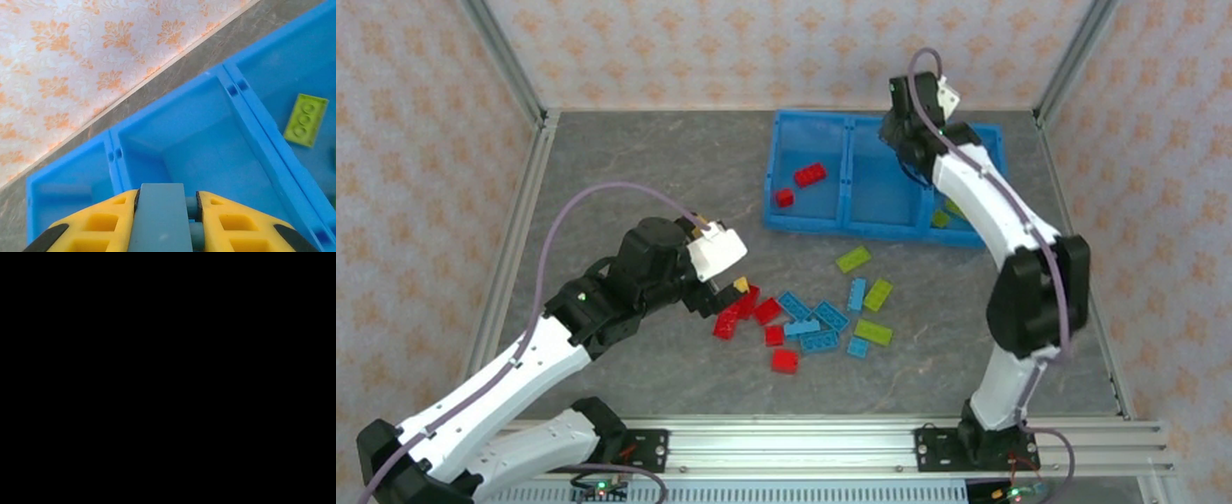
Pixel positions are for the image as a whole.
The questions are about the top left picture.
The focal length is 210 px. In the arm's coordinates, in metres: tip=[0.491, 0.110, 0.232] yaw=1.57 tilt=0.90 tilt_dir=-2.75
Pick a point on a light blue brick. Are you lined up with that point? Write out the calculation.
Light blue brick: at (160, 220)
Spot straight below the gripper: (170, 201)
Gap right in the image ≈ 0.007 m (measured parallel to the ground, though from here the point appears left of the landing spot)
Gap up in the image ≈ -0.006 m
Image right, in the arm's axes = (cos(yaw), sin(yaw)) = (cos(1.57), sin(1.57)) = (0.001, 1.000)
Image up, in the arm's axes = (-sin(yaw), cos(yaw)) = (-1.000, 0.001)
Move = gap right * image right + gap up * image up = 0.007 * (0.001, 1.000) + (-0.006) * (-1.000, 0.001) = (0.006, 0.007) m
Goal = tip + move = (0.491, 0.110) + (0.006, 0.007) = (0.497, 0.117) m
Distance to move = sqrt(0.006^2 + 0.007^2) = 0.009 m
Lined up (within 0.02 m)? 0.009 < 0.02, so yes
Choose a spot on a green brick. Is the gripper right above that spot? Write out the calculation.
Green brick: at (305, 119)
Spot straight below the gripper: (170, 201)
Gap right in the image ≈ 0.093 m
Gap up in the image ≈ 0.095 m
Image right, in the arm's axes = (cos(yaw), sin(yaw)) = (cos(1.57), sin(1.57)) = (0.001, 1.000)
Image up, in the arm's axes = (-sin(yaw), cos(yaw)) = (-1.000, 0.001)
Move = gap right * image right + gap up * image up = 0.093 * (0.001, 1.000) + 0.095 * (-1.000, 0.001) = (-0.095, 0.093) m
Goal = tip + move = (0.491, 0.110) + (-0.095, 0.093) = (0.396, 0.203) m
Distance to move = sqrt((-0.095)^2 + 0.093^2) = 0.133 m
Lined up (within 0.02 m)? 0.133 >= 0.02, so no
